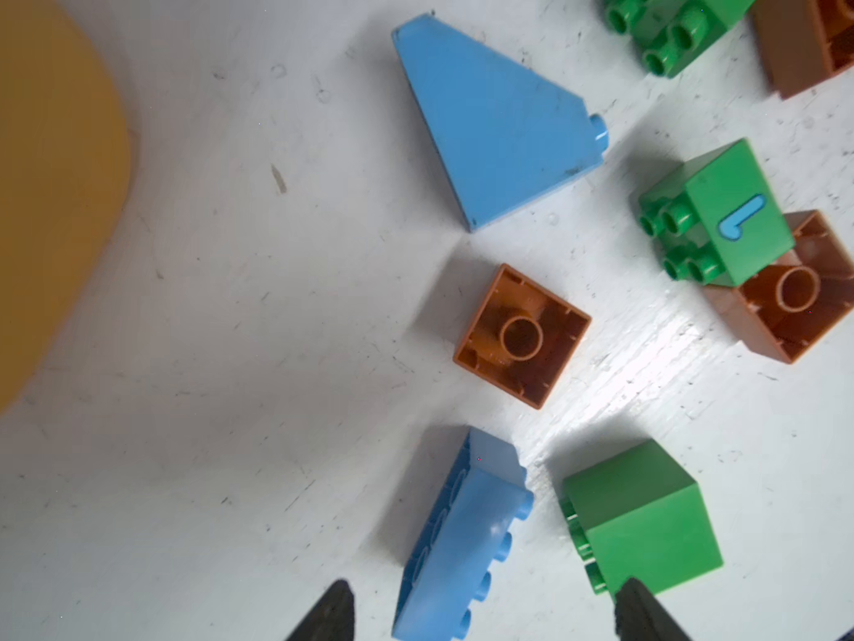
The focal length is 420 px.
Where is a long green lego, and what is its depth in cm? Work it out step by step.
Pixel: (640, 528)
Endpoints: (576, 550), (701, 496)
Apparent size = √((701 − 576)² + (550 − 496)²) = 136 px
Real size ≈ 4.3 cm
Distance from the camera = focal length × real size / apparent size = 420 × 4.3 / 136 = 13.3 cm
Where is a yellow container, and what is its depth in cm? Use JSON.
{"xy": [11, 132], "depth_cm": 8.7}
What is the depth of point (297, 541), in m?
0.164
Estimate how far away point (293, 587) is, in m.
0.168
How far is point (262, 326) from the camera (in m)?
0.145
